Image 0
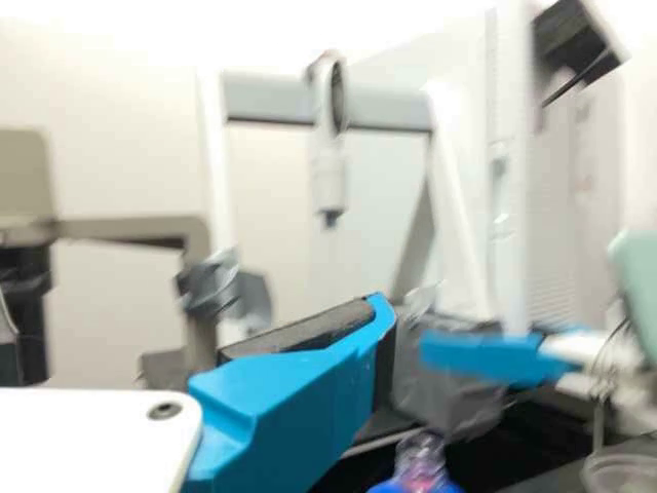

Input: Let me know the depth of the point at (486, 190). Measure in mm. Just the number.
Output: 535
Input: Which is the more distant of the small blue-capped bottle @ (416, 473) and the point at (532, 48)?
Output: point at (532, 48)
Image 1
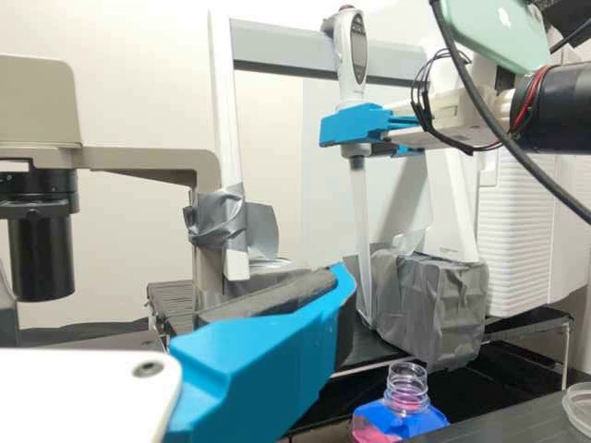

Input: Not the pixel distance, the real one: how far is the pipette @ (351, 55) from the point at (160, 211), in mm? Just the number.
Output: 797
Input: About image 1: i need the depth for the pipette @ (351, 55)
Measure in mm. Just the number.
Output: 449
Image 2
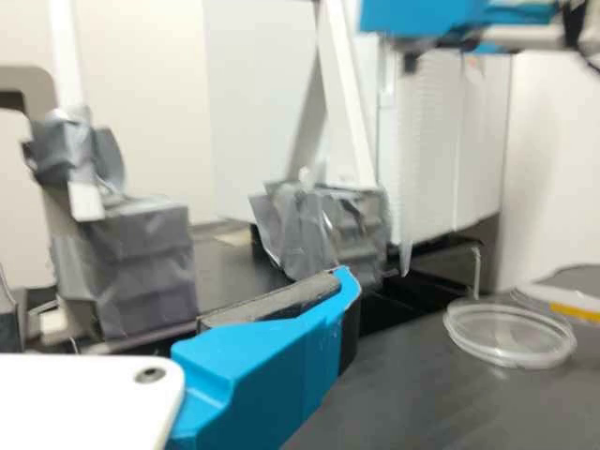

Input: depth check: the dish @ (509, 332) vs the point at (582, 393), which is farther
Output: dish @ (509, 332)
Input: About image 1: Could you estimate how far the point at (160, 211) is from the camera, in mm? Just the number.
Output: 1102
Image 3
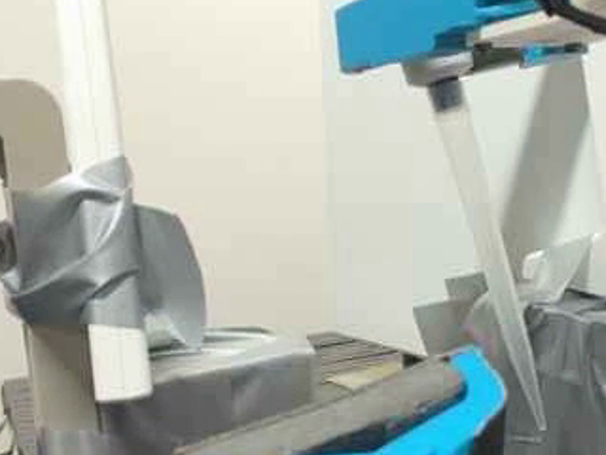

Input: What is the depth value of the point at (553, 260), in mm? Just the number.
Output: 481
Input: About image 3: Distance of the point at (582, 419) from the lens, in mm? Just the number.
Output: 404
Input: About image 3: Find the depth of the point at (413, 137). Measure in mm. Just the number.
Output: 629
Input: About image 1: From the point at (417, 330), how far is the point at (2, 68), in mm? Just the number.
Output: 468
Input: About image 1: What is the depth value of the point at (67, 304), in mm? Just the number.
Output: 1046
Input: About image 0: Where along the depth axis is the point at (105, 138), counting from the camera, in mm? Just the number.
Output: 1010
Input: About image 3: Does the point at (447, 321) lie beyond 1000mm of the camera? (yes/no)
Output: no
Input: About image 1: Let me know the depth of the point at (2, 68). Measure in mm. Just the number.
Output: 302
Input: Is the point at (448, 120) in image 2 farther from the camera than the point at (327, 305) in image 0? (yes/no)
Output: no
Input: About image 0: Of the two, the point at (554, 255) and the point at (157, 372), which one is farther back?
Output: point at (157, 372)
